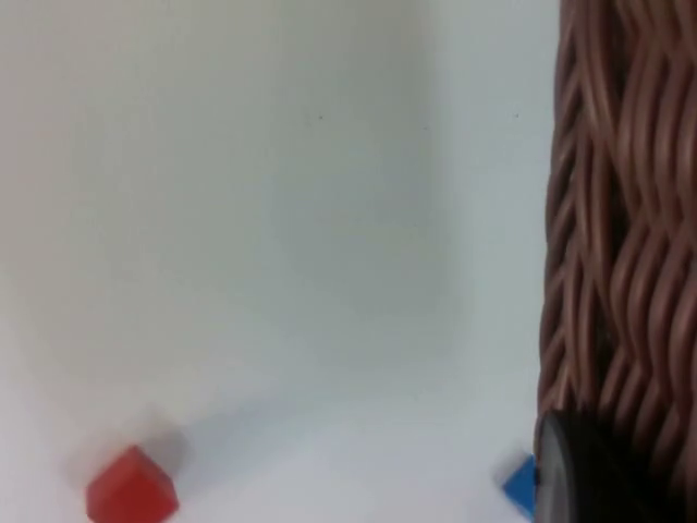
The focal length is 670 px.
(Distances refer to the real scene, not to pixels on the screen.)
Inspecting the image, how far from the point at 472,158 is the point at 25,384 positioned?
24.9 centimetres

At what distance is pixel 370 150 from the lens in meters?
0.346

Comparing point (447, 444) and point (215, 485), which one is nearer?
point (215, 485)

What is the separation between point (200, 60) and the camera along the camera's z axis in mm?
309

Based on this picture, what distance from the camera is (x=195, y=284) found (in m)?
0.319

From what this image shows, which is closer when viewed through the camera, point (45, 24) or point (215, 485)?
point (45, 24)

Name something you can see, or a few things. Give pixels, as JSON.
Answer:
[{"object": "woven wall", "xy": [621, 217]}]

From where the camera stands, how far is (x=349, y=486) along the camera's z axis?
0.363 metres

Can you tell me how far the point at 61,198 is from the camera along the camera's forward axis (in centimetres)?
29.3

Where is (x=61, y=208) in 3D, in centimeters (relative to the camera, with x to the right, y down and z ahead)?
(-12.7, -2.8, 29.3)

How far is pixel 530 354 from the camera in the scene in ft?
1.313

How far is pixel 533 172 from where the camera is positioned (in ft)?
1.268

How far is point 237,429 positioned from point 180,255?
0.092m

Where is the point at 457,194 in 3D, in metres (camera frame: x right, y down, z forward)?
(0.058, -0.044, 0.369)

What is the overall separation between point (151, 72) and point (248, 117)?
47mm

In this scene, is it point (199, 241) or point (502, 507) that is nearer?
point (199, 241)

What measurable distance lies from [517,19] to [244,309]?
218mm

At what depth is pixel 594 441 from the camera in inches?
4.95
